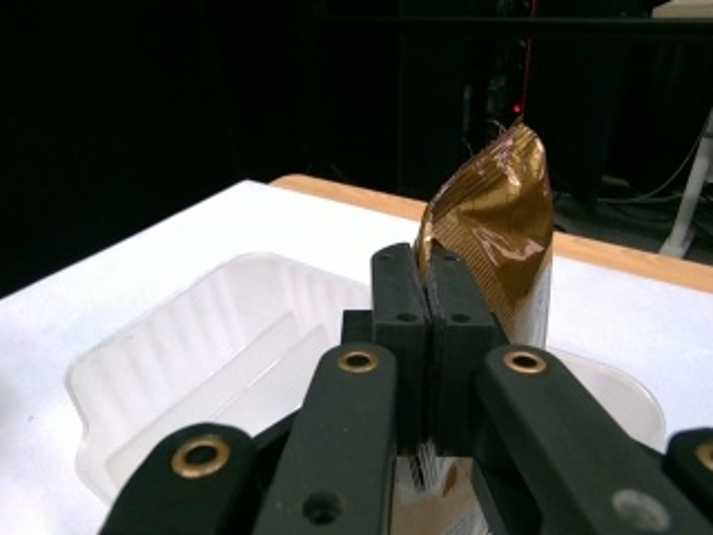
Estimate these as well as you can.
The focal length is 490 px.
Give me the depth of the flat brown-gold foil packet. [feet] 0.4 ft.
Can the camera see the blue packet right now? No.
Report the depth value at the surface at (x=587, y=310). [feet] 1.2 ft.
